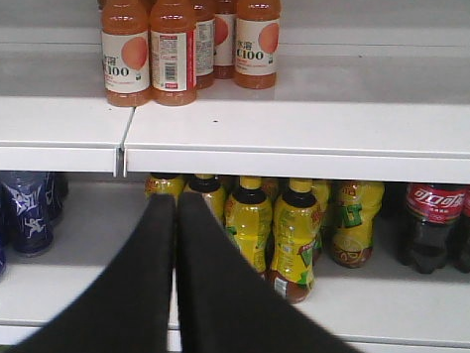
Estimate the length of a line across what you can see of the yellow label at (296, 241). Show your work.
Actual size ≈ 5.3 cm
Endpoints: (275, 239), (313, 243)
Apparent size = √((313 - 275)² + (243 - 239)²) = 38 px
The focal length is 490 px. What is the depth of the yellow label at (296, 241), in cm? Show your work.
Distance from the camera = focal length × actual size / apparent size = 490 × 5.3 / 38 = 68.3 cm
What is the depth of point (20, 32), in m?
0.884
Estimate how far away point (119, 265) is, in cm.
8.4
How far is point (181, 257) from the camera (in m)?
0.094
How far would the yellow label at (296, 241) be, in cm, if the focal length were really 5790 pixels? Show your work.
Distance from the camera = focal length × actual size / apparent size = 5790 × 5.3 / 38 = 807.6 cm
